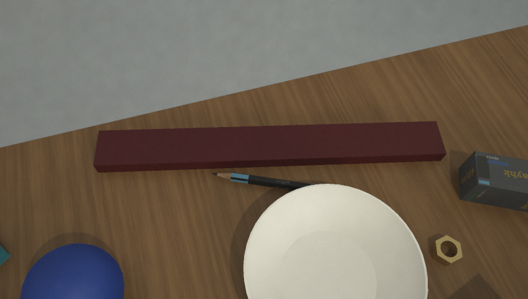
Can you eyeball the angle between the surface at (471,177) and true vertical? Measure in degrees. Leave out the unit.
0
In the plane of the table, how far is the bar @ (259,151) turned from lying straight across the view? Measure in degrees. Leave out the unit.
3
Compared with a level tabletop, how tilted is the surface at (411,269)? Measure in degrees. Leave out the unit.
54
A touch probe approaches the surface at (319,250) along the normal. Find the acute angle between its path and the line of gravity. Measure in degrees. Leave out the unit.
0
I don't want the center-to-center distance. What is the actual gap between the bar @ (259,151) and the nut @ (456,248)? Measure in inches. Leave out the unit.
3
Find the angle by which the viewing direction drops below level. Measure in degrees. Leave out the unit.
60
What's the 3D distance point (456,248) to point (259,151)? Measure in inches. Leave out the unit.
7
